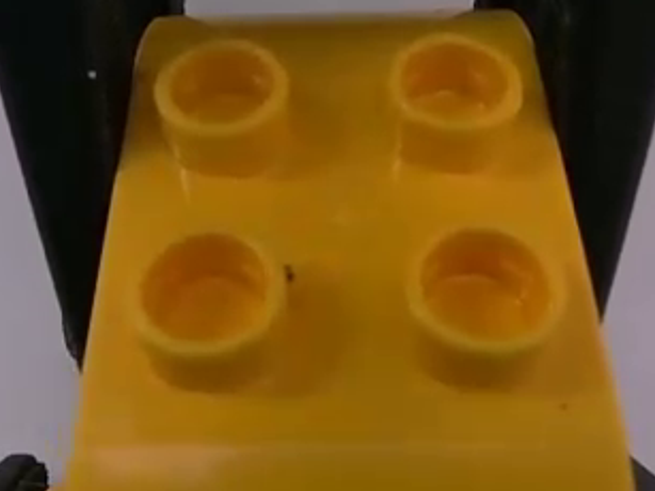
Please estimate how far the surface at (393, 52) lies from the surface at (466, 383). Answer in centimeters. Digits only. 3.1
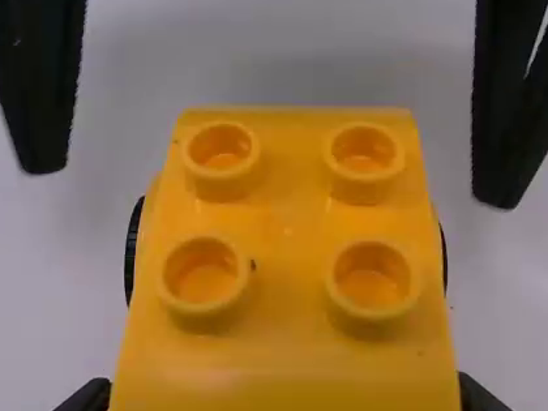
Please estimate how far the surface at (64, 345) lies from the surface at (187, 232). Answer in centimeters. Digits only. 6.7
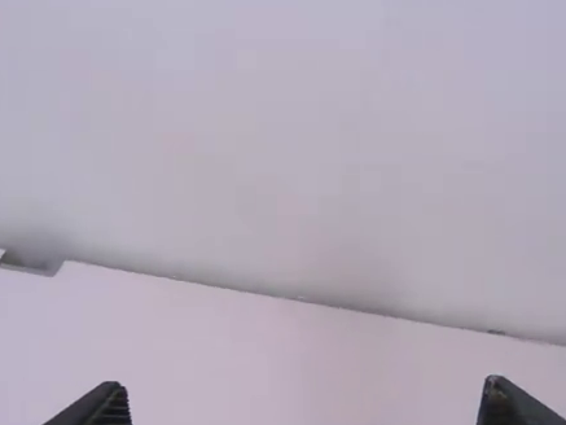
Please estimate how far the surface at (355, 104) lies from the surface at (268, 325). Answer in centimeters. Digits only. 25.8
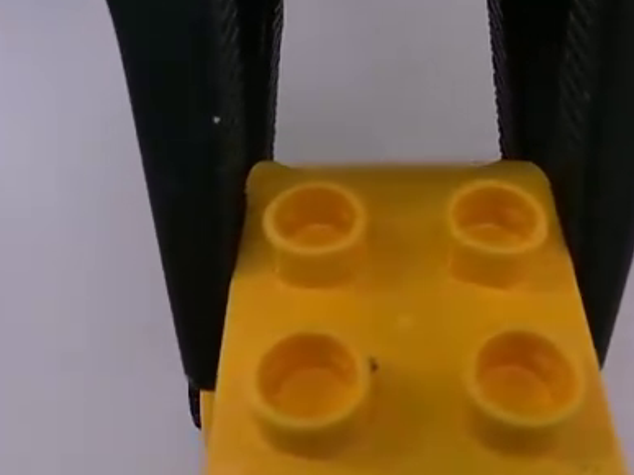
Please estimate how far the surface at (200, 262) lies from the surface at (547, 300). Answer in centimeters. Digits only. 3.6
